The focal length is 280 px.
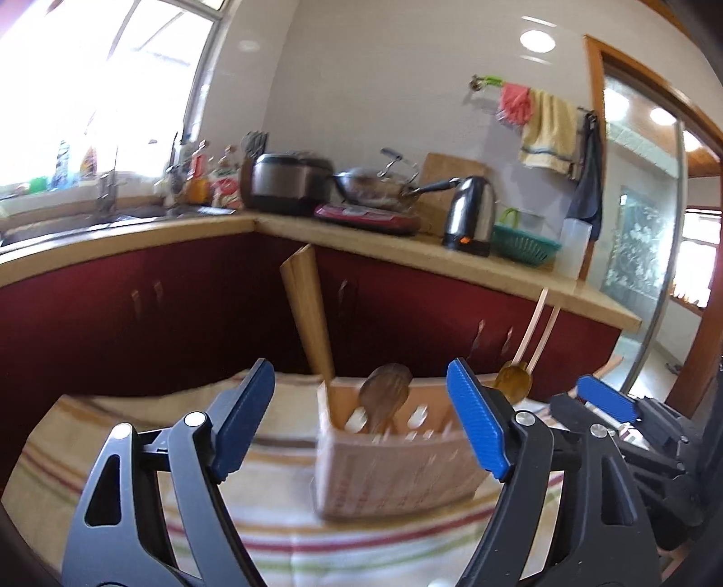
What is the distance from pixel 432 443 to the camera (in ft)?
0.518

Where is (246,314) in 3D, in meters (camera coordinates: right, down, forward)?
(-0.369, 0.074, 0.837)

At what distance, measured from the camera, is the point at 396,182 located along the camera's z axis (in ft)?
2.626

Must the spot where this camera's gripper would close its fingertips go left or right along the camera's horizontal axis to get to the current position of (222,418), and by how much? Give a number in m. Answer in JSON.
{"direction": "left", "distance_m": 0.043}

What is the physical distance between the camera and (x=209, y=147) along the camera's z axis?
893mm

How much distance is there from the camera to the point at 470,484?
0.210 m

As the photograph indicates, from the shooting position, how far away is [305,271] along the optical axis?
17.7 cm

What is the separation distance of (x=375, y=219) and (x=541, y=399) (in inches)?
27.13

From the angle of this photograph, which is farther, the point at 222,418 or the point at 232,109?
the point at 232,109

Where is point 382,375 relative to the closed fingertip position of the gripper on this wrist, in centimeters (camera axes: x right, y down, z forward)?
(1.5, 2.6, 6.4)

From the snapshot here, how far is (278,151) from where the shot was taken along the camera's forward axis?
1324 millimetres

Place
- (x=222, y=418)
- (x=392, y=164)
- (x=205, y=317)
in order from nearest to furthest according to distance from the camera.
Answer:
1. (x=222, y=418)
2. (x=205, y=317)
3. (x=392, y=164)

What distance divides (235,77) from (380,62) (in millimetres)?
734

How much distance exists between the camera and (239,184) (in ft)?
3.099

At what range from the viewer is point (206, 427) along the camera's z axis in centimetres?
6.7

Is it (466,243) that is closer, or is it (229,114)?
(466,243)

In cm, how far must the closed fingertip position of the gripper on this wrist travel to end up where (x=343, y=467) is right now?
9.0

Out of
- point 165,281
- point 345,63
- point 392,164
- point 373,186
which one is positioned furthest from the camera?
point 345,63

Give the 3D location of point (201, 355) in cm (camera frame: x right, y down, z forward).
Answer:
(-44.8, 17.8, 67.1)

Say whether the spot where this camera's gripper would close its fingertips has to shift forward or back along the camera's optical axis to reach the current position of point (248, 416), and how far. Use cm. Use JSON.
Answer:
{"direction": "back", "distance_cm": 4.7}

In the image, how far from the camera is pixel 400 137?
3.575ft

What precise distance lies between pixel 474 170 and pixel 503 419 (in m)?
1.137

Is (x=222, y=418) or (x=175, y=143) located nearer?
(x=222, y=418)

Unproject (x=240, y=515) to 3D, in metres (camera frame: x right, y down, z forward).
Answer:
(-0.115, 0.212, 0.180)

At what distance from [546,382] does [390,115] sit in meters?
1.200

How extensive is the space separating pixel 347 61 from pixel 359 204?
0.927m

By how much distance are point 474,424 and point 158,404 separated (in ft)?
1.427
